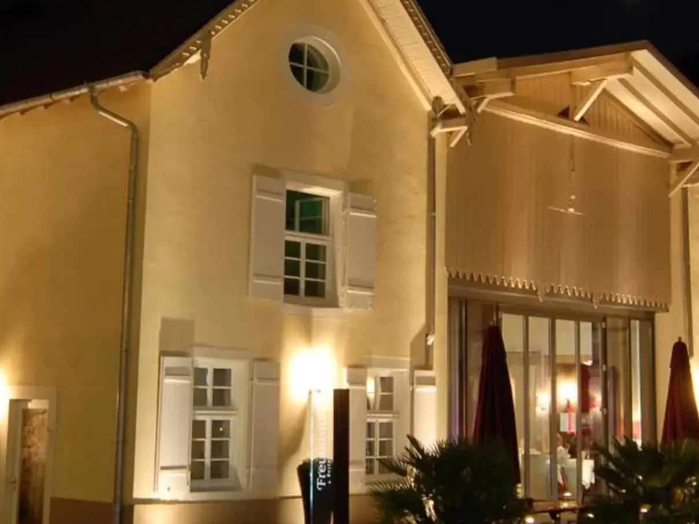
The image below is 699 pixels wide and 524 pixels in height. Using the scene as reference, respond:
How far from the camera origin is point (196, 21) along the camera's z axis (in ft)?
48.1

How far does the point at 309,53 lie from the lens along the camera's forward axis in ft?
53.9

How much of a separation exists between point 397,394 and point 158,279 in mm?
3814

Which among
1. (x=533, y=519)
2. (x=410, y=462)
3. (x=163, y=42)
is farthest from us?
(x=533, y=519)

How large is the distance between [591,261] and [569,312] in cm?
79

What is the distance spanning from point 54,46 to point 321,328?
4735 millimetres

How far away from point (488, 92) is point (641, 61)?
2511mm

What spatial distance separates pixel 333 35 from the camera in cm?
1644

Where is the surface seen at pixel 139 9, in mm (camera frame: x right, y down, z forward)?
(-2458, -2955, 16468)

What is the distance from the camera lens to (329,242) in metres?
16.4

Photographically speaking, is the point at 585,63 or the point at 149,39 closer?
the point at 149,39

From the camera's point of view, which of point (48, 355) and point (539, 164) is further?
point (539, 164)

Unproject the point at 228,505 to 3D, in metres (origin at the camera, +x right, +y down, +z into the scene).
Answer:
(-1.25, 2.48, 14.77)

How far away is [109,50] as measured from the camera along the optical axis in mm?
15183

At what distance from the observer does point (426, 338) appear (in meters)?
17.2

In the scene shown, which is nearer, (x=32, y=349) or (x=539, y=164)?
(x=32, y=349)

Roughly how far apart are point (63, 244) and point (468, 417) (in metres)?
5.70

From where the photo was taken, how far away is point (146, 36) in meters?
15.0

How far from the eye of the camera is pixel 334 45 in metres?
16.4

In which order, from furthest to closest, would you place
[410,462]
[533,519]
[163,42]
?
1. [533,519]
2. [163,42]
3. [410,462]

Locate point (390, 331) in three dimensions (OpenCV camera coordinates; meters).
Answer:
(0.48, 0.80, 16.82)

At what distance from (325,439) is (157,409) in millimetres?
2388

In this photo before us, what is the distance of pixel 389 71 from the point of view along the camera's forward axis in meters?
17.1
